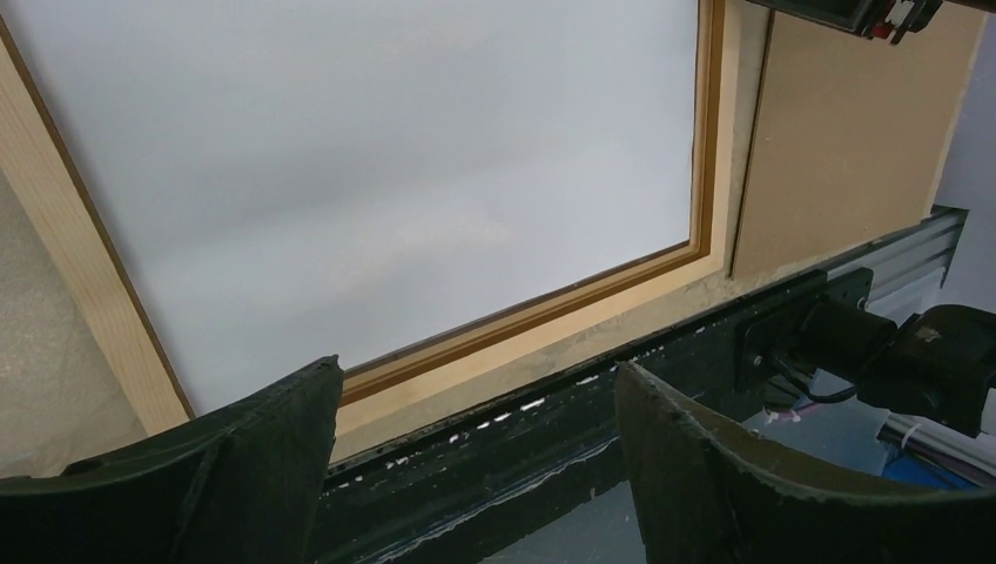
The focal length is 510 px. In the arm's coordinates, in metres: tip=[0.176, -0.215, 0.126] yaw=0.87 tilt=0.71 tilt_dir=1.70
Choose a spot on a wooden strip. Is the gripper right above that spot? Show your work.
Wooden strip: at (35, 165)
Where the gripper would land: (367, 268)
Error right in the picture ~ -0.108 m
Error up in the picture ~ 0.052 m
Picture right, in the arm's axes = (cos(yaw), sin(yaw)) = (cos(0.87), sin(0.87)) = (0.645, 0.764)
Picture up, in the arm's axes = (-sin(yaw), cos(yaw)) = (-0.764, 0.645)
Move = error right * picture right + error up * picture up = -0.108 * (0.645, 0.764) + 0.052 * (-0.764, 0.645) = (-0.109, -0.049) m
Target = tip + move = (0.176, -0.215) + (-0.109, -0.049) = (0.067, -0.264) m
Length of the move = sqrt((-0.109)**2 + (-0.049)**2) = 0.120 m
Lined up (within 0.02 m)? 0.120 >= 0.02, so no
